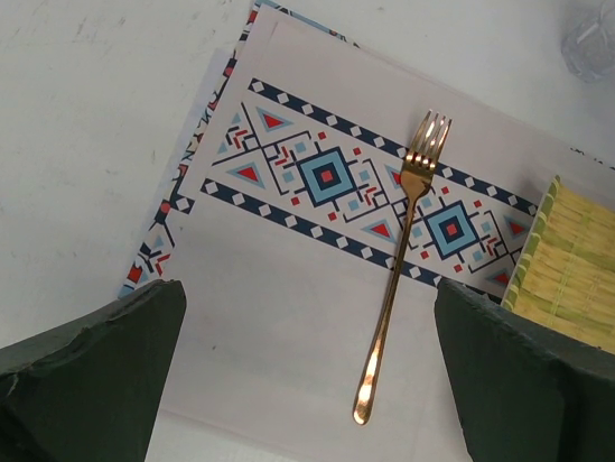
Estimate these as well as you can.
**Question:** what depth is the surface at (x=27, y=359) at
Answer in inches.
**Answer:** Estimated at 3.1 inches.

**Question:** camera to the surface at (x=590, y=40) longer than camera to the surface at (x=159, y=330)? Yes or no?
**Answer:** Yes

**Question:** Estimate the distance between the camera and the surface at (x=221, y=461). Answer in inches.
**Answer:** It's 10.0 inches away.

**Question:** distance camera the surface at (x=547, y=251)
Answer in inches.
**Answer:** It's about 11.7 inches away.

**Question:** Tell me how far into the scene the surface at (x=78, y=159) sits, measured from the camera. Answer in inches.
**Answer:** Close to 10.6 inches.

